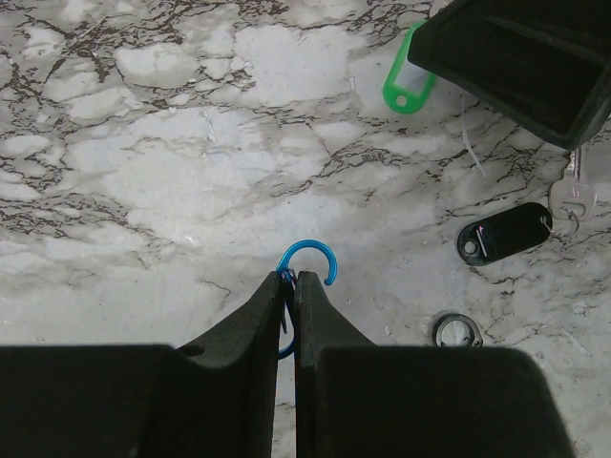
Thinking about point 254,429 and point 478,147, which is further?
point 478,147

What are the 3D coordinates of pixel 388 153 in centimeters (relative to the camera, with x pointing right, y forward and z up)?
(3.9, 18.6, 4.0)

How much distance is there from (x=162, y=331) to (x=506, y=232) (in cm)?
17.5

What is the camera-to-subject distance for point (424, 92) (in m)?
0.187

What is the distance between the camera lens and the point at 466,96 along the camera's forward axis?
0.188 m

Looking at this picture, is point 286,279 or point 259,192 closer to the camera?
point 286,279

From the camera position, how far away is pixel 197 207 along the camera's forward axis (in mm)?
182

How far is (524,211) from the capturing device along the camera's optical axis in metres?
0.184

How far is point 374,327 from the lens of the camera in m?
0.183

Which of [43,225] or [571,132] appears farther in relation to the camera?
[43,225]

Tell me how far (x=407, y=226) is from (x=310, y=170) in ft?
0.181

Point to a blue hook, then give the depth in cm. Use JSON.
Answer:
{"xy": [308, 242], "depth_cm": 18.1}

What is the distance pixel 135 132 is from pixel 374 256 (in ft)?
0.434

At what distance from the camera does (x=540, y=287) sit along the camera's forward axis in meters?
0.187

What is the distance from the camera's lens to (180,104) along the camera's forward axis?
0.601 ft

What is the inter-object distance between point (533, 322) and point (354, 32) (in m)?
0.171

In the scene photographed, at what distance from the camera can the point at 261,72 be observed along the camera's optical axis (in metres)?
0.185

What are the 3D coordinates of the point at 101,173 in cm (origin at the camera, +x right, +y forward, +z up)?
(-10.1, 18.1, 3.0)
